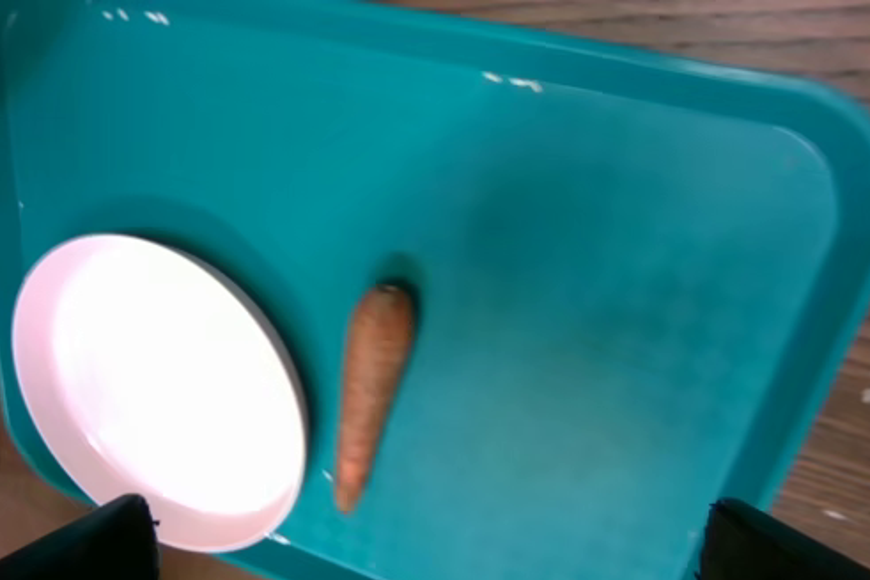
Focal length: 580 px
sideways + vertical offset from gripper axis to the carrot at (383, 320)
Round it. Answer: Left: 2 centimeters and down: 3 centimeters.
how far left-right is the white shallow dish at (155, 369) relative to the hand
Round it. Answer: Left: 15 centimeters.
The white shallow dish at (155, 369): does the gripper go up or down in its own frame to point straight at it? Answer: Down.
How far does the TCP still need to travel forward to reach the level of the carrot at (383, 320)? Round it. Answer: 15 centimeters.
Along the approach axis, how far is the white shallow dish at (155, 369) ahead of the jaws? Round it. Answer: 21 centimeters.
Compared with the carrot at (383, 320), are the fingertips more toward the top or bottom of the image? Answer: Bottom.
